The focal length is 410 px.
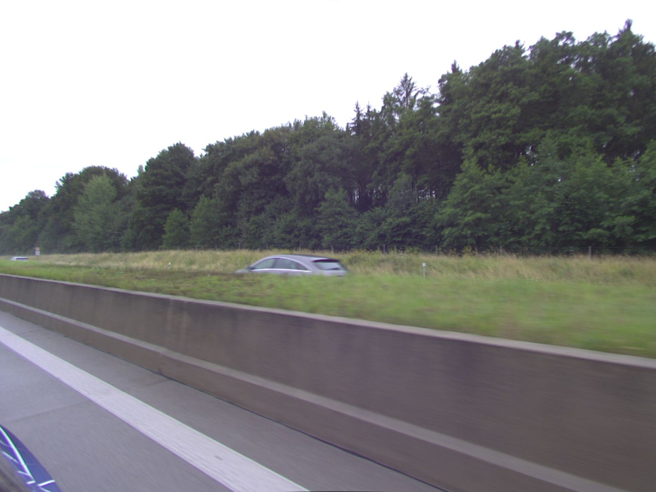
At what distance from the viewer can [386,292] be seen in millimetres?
4611

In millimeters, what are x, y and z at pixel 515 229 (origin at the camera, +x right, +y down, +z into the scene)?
(15699, -1331, 33960)

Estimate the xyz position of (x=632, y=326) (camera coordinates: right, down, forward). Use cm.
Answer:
(189, 49, 251)

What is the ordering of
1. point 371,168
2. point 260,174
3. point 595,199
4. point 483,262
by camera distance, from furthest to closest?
1. point 260,174
2. point 371,168
3. point 595,199
4. point 483,262

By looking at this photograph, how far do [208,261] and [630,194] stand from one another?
41022 millimetres

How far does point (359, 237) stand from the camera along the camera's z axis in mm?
46549

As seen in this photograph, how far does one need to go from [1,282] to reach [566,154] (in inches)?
1577

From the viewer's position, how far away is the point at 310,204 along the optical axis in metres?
57.3

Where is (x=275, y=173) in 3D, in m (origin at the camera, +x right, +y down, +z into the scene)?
(-8.92, -12.02, 69.80)

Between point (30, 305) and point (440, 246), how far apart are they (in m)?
34.1

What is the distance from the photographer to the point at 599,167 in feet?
94.6

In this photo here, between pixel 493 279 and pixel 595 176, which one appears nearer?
pixel 493 279

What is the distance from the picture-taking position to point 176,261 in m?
54.6

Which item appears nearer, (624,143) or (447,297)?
(447,297)

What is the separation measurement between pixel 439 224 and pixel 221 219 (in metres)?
47.2

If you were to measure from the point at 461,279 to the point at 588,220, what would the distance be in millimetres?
29604

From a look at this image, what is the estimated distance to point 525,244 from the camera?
3739 cm

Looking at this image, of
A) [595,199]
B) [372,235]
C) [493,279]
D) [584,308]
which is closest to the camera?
[584,308]

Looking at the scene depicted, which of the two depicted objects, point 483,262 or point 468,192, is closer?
point 483,262

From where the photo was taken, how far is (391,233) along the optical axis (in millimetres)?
42052

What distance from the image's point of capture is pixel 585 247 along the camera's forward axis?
102ft

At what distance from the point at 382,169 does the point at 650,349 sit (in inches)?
2128

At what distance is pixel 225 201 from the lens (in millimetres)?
73349
